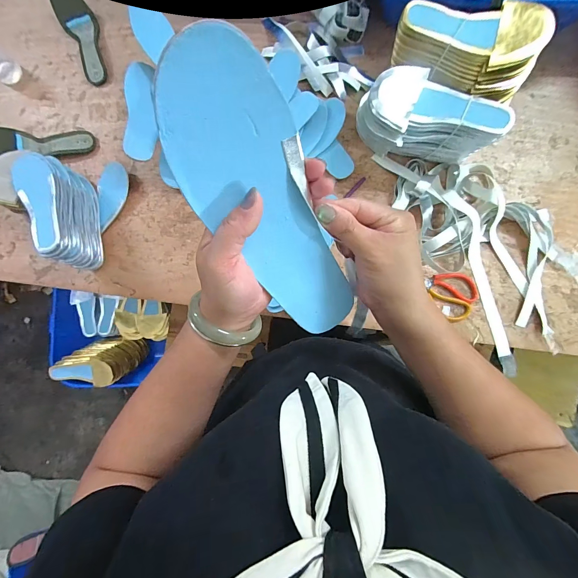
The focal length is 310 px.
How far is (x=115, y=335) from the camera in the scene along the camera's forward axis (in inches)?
52.26

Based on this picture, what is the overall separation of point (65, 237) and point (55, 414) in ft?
4.129

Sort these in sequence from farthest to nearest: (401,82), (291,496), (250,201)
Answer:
(401,82) > (250,201) > (291,496)

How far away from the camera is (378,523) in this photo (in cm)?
14.8

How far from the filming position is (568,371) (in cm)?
94.4

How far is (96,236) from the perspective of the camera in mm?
716

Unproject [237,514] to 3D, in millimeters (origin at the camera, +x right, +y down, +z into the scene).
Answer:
(-27, 118, 161)

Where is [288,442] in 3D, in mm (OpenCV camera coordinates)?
(-1, 95, 190)

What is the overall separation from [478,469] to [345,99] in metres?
0.823

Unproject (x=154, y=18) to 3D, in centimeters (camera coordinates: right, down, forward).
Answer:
(-31.4, -62.9, 71.5)

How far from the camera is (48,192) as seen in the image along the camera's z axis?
25.20 inches

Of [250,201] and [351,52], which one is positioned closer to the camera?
[250,201]

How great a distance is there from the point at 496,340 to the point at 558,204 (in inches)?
13.81

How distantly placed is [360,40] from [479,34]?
31.2cm

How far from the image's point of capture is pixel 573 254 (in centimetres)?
68.8

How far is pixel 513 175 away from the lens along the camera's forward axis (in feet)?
2.397

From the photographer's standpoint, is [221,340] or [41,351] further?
[41,351]

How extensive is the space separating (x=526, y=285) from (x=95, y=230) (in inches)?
39.22

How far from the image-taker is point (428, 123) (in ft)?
1.946

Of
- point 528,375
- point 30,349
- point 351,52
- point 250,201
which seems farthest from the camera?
point 30,349

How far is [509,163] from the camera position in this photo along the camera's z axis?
2.395 feet

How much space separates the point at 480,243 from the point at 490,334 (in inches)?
8.01

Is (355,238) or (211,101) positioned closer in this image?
(211,101)
